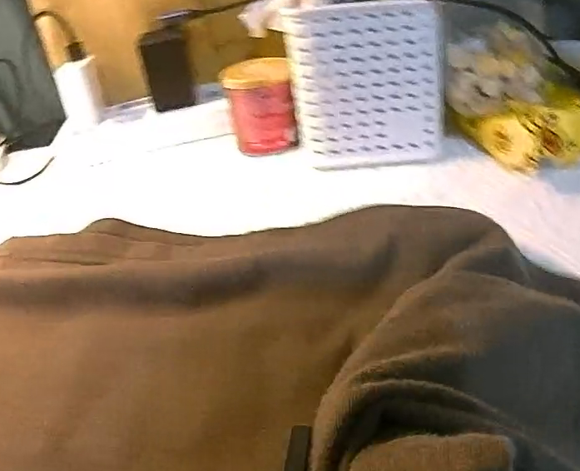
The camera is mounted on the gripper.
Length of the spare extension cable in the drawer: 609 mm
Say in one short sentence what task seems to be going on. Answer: A brown garment seems to be being folded or laid out on a table.
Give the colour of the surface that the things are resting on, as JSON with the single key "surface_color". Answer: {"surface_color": "white"}
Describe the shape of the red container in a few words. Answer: Short and cylindrical.
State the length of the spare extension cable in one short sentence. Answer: The spare extension cable is 609 mm long.
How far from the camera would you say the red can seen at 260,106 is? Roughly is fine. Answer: 14 in
